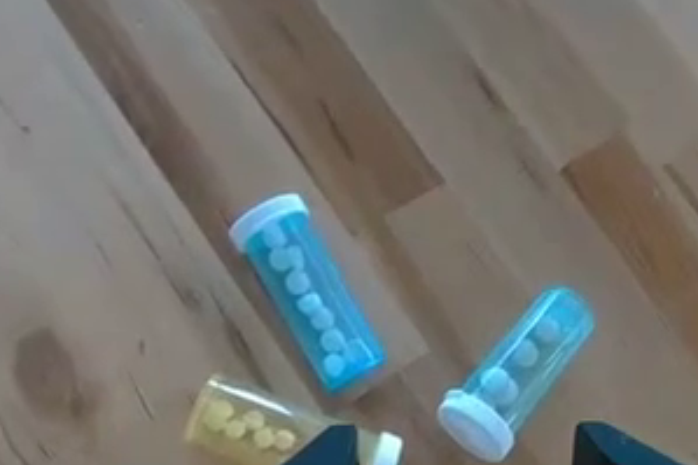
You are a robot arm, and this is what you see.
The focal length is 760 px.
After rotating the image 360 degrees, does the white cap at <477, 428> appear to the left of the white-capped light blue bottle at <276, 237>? No
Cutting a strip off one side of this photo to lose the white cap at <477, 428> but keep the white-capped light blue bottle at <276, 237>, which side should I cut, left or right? Right
